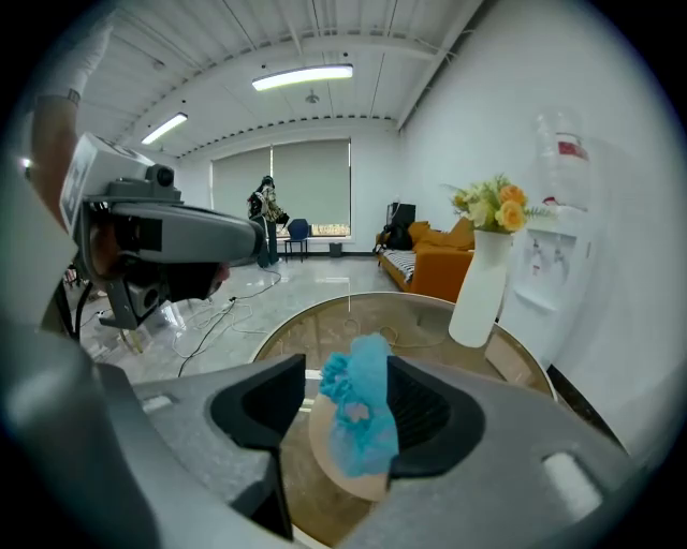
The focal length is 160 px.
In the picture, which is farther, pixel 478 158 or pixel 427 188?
pixel 427 188

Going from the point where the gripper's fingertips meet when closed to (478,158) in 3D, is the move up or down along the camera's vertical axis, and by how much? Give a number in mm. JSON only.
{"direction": "up", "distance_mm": 1101}

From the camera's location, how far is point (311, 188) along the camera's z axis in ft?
10.507

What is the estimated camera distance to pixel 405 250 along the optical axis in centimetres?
193.9

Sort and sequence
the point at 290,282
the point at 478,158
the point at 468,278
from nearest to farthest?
the point at 468,278
the point at 478,158
the point at 290,282

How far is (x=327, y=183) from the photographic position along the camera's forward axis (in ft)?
10.408

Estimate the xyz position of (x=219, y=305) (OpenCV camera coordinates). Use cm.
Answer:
(-121.0, 28.5, 131.6)

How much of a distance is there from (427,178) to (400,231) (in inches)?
38.97

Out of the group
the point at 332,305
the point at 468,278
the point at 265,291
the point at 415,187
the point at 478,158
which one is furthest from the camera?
the point at 415,187

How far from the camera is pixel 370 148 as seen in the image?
2.834 meters

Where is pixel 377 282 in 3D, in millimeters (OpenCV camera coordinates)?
(397, 89, 2000)

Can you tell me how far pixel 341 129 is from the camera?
8.864ft

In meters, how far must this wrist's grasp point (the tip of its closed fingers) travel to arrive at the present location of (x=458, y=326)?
0.333

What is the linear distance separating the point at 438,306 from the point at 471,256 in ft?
2.481

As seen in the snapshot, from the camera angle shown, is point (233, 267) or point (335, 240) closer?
point (233, 267)

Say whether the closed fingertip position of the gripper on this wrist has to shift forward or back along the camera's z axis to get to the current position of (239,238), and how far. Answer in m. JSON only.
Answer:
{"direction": "back", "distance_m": 0.023}

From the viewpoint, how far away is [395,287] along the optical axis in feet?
5.975

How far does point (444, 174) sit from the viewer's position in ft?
5.183

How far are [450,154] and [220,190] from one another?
4.604 m

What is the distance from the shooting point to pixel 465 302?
0.293m

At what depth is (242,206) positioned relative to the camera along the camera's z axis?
10.618 feet

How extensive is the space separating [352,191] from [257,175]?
7.177ft

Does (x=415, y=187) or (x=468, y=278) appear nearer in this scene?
(x=468, y=278)

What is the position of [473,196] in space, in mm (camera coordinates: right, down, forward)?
(249, -153, 248)

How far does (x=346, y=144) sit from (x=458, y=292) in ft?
11.598

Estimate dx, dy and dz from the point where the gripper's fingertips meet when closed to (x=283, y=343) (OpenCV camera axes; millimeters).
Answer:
(-135, 105, 239)

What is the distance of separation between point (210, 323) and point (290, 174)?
3315mm
